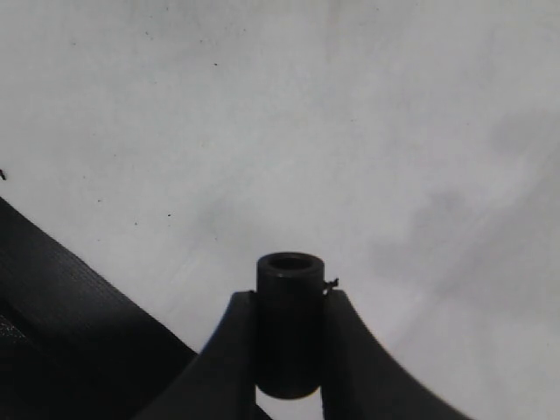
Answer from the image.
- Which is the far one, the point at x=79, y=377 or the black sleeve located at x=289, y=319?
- The point at x=79, y=377.
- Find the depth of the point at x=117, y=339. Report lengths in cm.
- 30.2 cm.
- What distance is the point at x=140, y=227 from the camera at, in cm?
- 30.1 cm.
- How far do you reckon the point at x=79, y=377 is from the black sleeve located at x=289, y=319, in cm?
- 26.5 cm.
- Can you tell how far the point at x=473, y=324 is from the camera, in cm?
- 28.7 cm.
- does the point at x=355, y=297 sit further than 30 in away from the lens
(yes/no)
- No.
